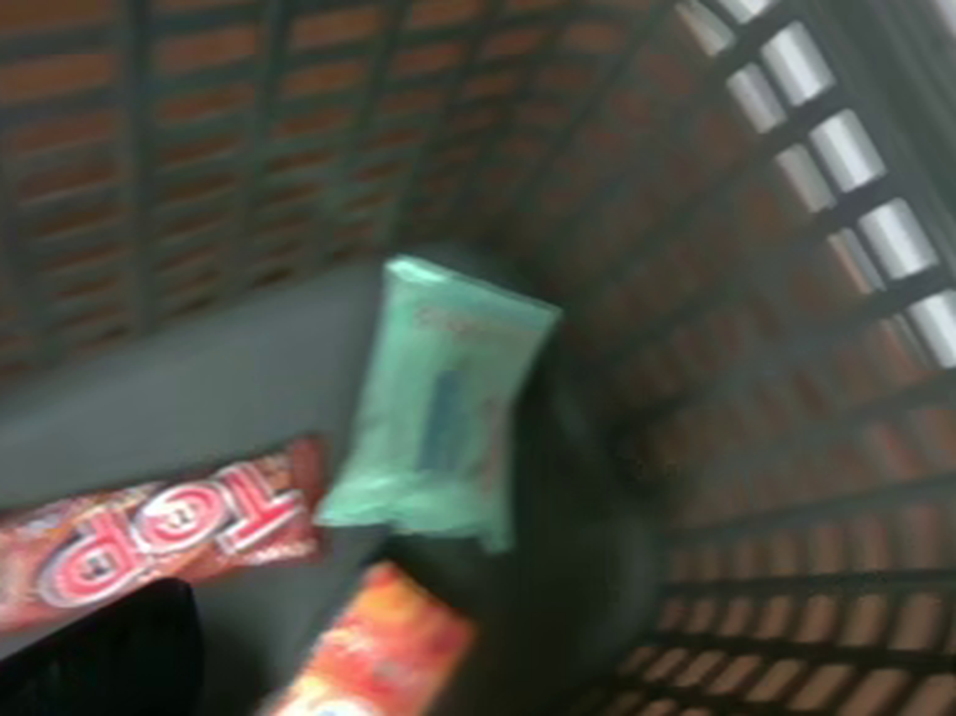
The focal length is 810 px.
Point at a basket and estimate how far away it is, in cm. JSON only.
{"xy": [144, 104], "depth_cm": 20.2}
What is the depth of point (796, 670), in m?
0.30
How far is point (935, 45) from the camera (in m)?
0.24
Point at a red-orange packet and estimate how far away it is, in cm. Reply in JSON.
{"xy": [349, 712], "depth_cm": 30.5}
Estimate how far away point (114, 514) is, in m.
0.30
